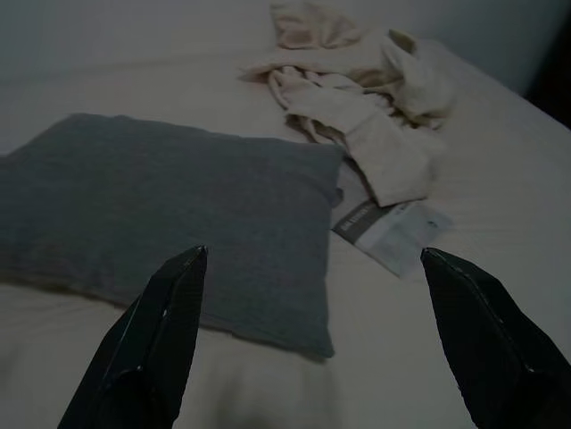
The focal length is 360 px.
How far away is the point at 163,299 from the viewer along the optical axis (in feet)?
0.27

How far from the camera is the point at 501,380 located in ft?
0.24

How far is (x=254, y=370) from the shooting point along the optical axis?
0.36 meters

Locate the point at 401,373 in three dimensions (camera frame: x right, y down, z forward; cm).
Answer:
(12.0, 16.8, 36.9)

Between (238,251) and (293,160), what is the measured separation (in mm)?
152

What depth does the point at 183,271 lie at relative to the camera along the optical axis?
93mm

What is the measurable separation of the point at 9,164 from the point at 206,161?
0.21 m

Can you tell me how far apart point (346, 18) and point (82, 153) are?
2.452 ft

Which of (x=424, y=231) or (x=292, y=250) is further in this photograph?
(x=424, y=231)

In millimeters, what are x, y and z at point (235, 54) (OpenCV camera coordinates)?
(-120, -379, 881)

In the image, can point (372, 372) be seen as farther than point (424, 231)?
No

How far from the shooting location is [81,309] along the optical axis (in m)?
0.39

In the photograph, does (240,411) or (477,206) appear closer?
(240,411)

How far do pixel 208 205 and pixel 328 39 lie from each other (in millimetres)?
670

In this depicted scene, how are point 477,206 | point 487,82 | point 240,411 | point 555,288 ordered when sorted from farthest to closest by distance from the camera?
point 487,82, point 477,206, point 555,288, point 240,411

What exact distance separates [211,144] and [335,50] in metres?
0.55

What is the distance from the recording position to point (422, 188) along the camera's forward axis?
53.8 cm

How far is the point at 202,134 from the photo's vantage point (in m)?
0.45

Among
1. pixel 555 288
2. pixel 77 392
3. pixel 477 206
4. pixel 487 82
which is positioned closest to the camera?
pixel 77 392

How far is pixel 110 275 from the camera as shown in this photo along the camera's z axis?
1.085 feet

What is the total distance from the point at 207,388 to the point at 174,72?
2.297ft

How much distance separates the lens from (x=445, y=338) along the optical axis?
9.7cm

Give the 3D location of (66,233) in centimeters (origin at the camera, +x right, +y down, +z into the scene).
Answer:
(-20.3, 2.2, 33.2)
